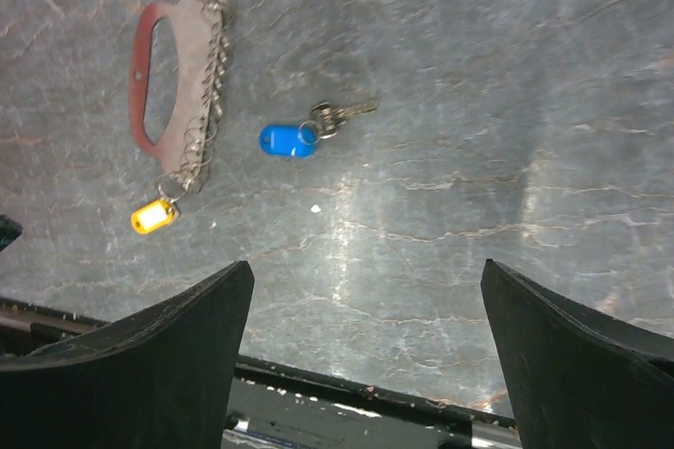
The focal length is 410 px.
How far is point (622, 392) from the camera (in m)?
0.067
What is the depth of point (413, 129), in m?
0.288
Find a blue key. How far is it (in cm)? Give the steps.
Pixel: (285, 140)
Endpoints: (289, 125), (289, 156)
Size in the image = 156 − 125 = 31 px
Actual size ≈ 2.3 cm
Depth = focal length × actual size ÷ size in the image = 410 × 2.3 ÷ 31 = 30.4 cm
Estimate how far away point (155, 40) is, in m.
0.326
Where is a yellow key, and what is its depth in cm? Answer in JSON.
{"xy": [157, 213], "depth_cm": 36.1}
